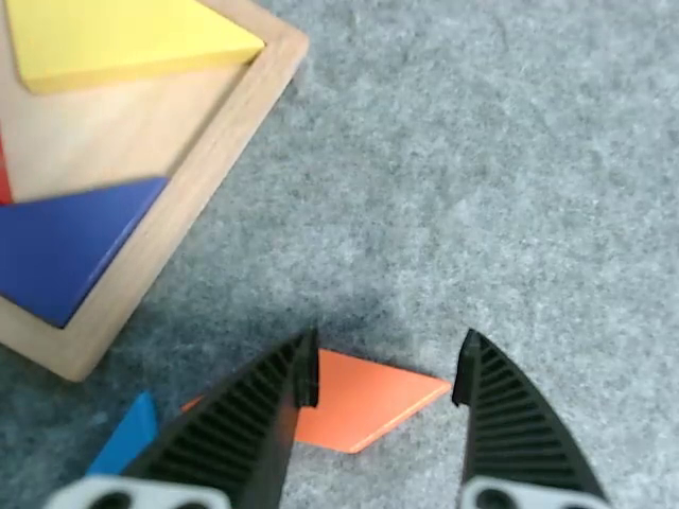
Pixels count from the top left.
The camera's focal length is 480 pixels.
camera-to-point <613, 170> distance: 6.9 inches
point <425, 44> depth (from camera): 6.8 inches
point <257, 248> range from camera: 5.8 inches
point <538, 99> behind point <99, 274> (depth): 1.9 inches
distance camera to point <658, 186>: 7.0 inches
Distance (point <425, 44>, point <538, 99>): 1.8 inches
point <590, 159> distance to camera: 6.9 inches
